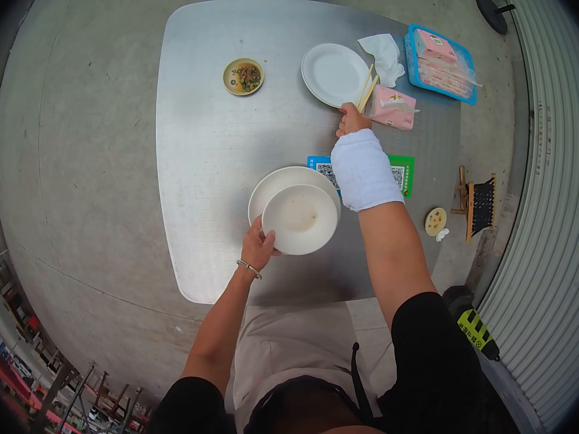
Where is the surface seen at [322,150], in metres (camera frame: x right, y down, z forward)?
(0.079, -0.162, 0.527)

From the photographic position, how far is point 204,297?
2.070 ft

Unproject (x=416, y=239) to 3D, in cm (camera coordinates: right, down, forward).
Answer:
(19.1, 3.4, 29.8)

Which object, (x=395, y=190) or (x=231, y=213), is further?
(x=231, y=213)

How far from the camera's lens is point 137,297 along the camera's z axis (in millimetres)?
1248

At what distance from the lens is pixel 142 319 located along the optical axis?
1.325 m

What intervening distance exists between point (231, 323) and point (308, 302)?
14.91 inches

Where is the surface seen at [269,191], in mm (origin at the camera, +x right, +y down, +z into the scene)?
(-47, -59, 515)

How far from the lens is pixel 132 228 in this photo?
1116mm

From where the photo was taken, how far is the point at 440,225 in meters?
0.626

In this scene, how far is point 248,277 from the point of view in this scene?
1.433 feet

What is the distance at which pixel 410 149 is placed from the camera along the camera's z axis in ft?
1.781

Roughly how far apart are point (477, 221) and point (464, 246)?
0.510 m

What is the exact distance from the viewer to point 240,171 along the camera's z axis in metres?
0.513

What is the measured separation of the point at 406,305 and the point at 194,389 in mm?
322

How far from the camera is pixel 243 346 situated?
0.566m

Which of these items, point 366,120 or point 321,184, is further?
point 321,184

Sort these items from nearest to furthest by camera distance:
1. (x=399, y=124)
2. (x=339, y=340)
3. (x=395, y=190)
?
1. (x=395, y=190)
2. (x=399, y=124)
3. (x=339, y=340)

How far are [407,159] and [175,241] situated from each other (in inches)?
26.95

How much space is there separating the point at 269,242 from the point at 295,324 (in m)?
0.329

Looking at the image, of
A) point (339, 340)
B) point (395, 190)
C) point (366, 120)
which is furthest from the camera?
point (339, 340)

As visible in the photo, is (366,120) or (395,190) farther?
(366,120)

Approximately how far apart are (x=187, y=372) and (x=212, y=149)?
1.522 feet
